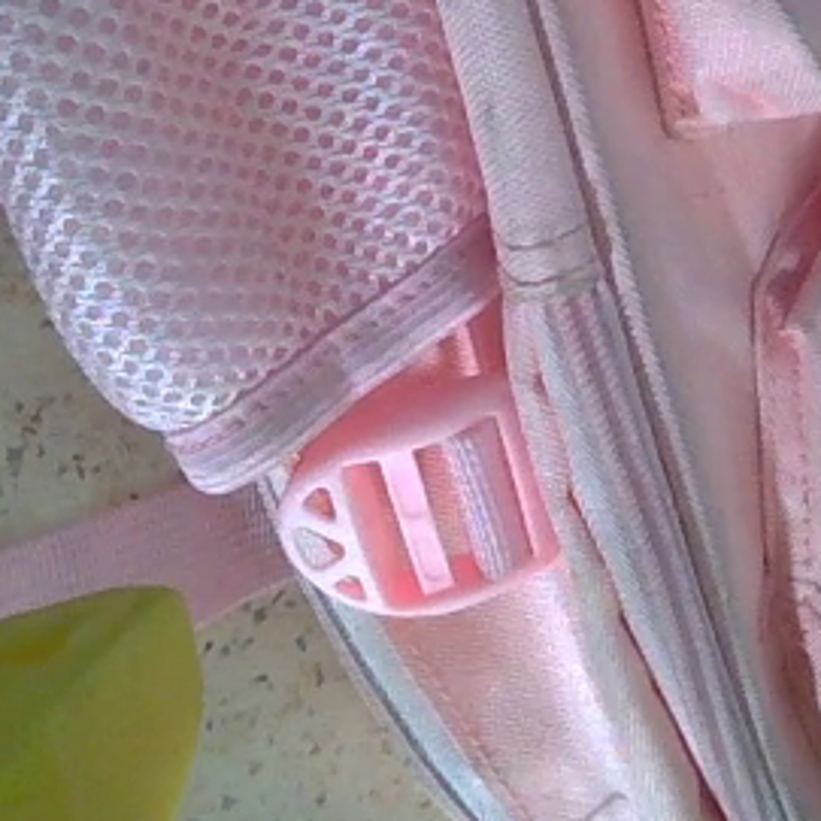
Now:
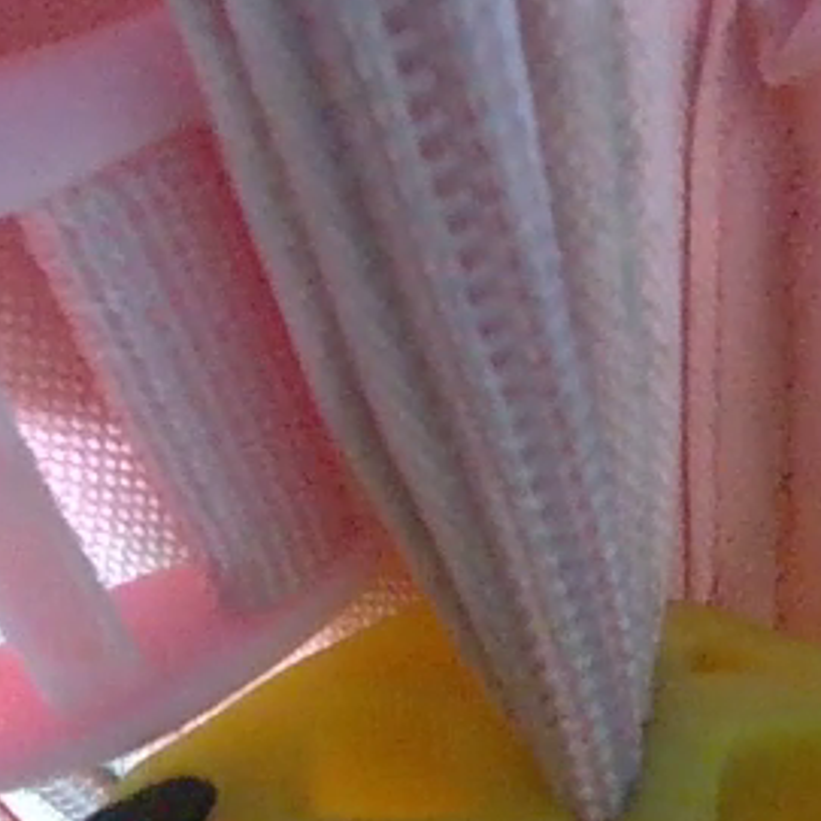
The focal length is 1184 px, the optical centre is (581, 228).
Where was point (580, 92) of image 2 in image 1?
[669, 430]
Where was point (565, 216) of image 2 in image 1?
[666, 474]
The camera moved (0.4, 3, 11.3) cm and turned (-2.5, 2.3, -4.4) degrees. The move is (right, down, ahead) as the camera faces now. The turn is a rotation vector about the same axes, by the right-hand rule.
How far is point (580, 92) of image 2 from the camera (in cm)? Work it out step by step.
In image 1: (669, 430)
Lens distortion: small
With the camera's turn undone = (669, 430) rotated by (2.5, -2.3, 4.4) degrees = (607, 381)
Disparity in y = 381 - 92 = 289 px
Pixels from centre = 381 - 228 = 153 px
Depth = (focal length × move down - pixels from centre × move ahead) / disparity = (1184 × 3 - 153 × 11.3) / 289 = (3552 - 1728.9) / 289 = 1823.1 / 289 = 6.3 cm
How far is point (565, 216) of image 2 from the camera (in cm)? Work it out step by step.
In image 1: (666, 474)
Lens distortion: small
With the camera's turn undone = (666, 474) rotated by (2.5, -2.3, 4.4) degrees = (601, 424)
Disparity in y = 424 - 216 = 208 px
Pixels from centre = 424 - 228 = 196 px
Depth = (focal length × move down - pixels from centre × move ahead) / disparity = (1184 × 3 - 196 × 11.3) / 208 = (3552 - 2214.8) / 208 = 1337.2 / 208 = 6.4 cm
